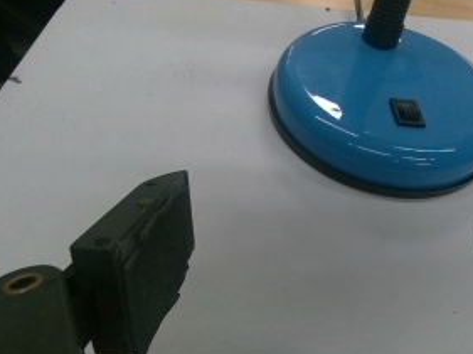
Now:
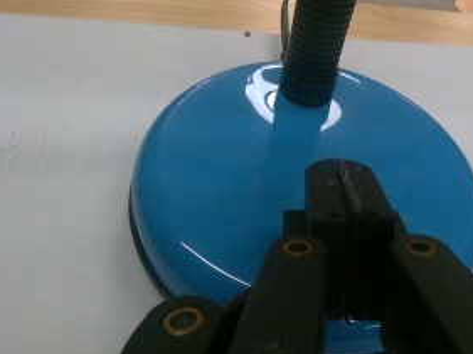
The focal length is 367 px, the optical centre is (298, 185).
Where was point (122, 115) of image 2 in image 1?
[250, 56]
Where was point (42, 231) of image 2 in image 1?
[217, 114]
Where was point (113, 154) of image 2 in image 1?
[250, 77]
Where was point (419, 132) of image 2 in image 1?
[458, 68]
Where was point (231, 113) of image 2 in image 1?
[332, 50]
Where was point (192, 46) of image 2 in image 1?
[289, 15]
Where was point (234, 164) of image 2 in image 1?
[338, 76]
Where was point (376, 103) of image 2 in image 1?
[428, 49]
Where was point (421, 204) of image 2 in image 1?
[458, 106]
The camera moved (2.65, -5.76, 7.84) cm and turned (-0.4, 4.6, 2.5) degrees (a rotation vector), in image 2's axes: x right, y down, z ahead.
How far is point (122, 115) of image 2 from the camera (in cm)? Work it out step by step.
Match in image 1: (250, 56)
Lens distortion: small
Without the rotation = (250, 56) rotated by (0.4, -4.6, -2.5) degrees = (214, 54)
Parallax in x = 214 − 122 = 92 px
Pixels from centre = 214 − 298 = -84 px
Depth = (focal length × move right − pixels from centre × move ahead) ÷ parallax = (367 × 2.65 − (-84) × 7.84) ÷ 92 = (972.55 − (-658.56)) ÷ 92 = 1631.11 ÷ 92 = 17.7 cm
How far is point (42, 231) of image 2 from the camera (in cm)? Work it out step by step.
Match in image 1: (217, 114)
Lens distortion: small
Without the rotation = (217, 114) rotated by (0.4, -4.6, -2.5) degrees = (182, 114)
Parallax in x = 182 − 42 = 140 px
Pixels from centre = 182 − 298 = -116 px
Depth = (focal length × move right − pixels from centre × move ahead) ÷ parallax = (367 × 2.65 − (-116) × 7.84) ÷ 140 = (972.55 − (-909.44)) ÷ 140 = 1881.99 ÷ 140 = 13.4 cm
